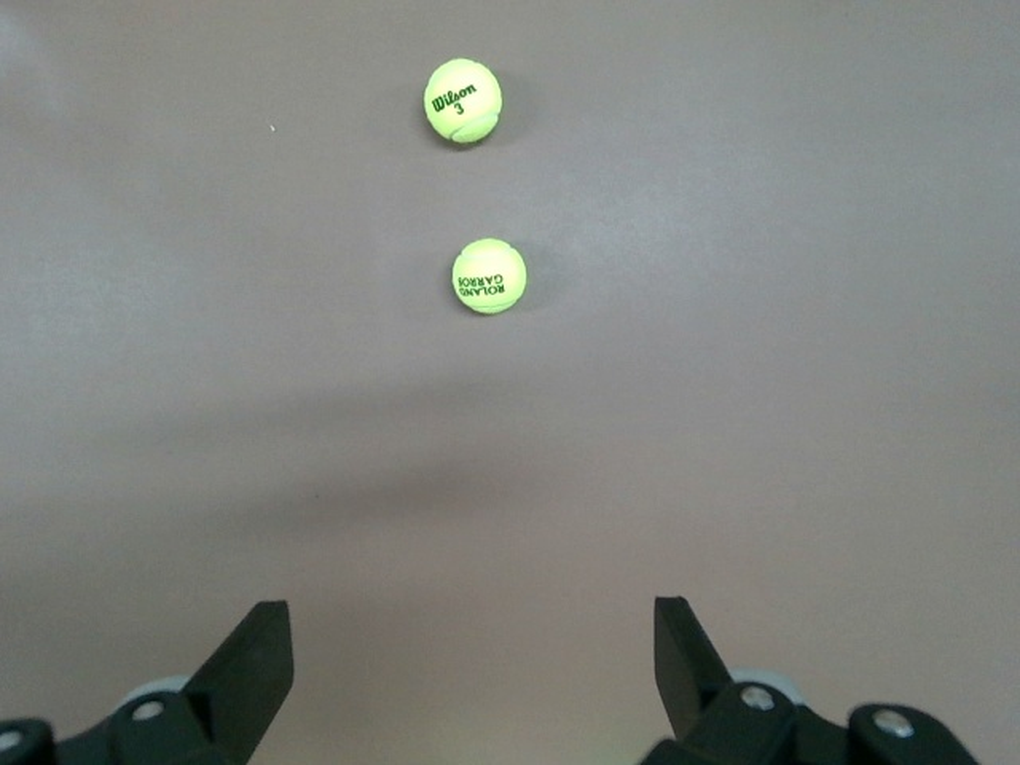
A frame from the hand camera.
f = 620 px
In this image, the depth of the ball @ (462, 91) is roughly 52.1cm.
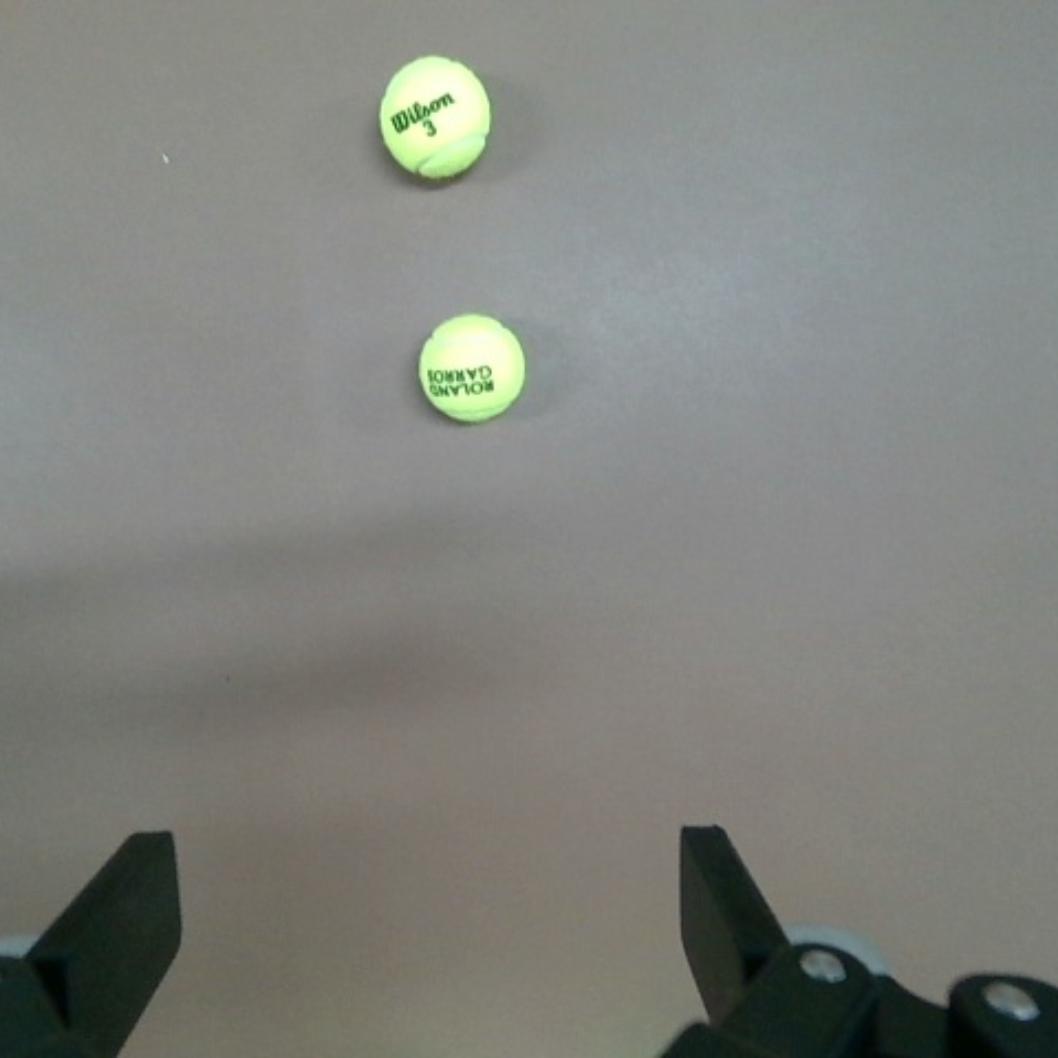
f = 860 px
In this image, the depth of the ball @ (433, 115) is roughly 50.6cm.
